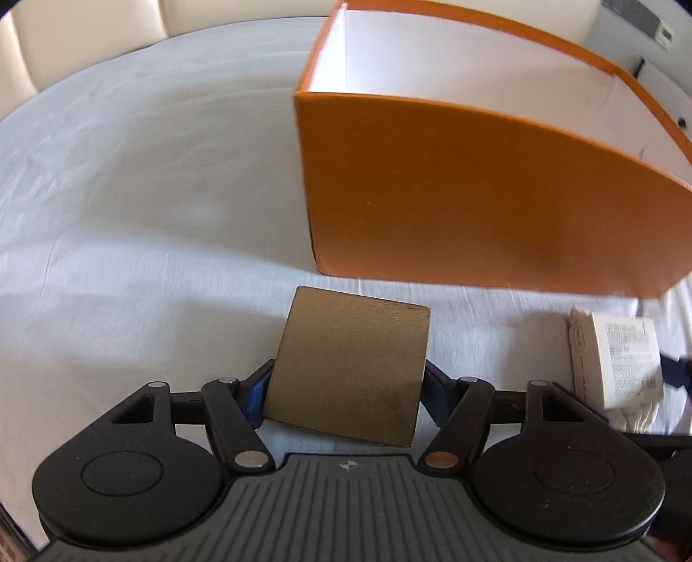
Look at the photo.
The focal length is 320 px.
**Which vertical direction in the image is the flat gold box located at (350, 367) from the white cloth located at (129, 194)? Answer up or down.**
down

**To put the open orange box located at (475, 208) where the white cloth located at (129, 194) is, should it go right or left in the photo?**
left

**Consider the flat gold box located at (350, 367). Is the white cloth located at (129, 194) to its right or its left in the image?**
left

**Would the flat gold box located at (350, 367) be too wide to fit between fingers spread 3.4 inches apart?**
no

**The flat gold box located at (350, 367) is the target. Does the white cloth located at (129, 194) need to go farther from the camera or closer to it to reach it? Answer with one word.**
closer

